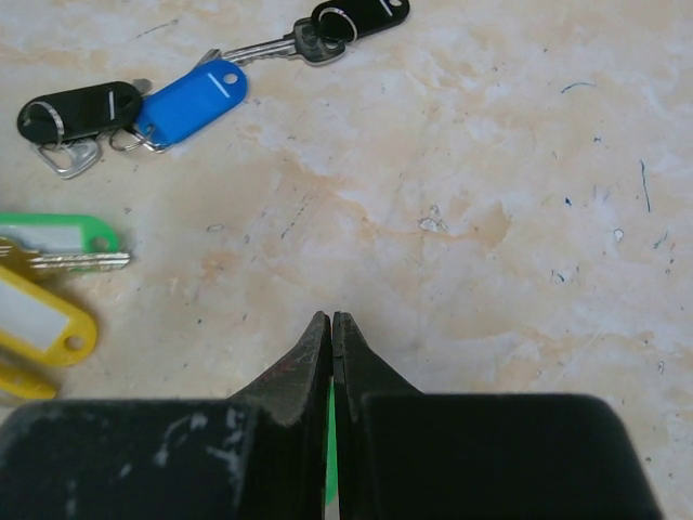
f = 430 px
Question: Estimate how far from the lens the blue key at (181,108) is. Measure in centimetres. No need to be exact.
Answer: Approximately 17 cm

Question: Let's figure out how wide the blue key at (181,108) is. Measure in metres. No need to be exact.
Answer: Approximately 0.02 m

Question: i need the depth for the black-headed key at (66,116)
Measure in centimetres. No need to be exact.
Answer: Approximately 16 cm

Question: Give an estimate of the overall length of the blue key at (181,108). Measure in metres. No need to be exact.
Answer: Approximately 0.05 m

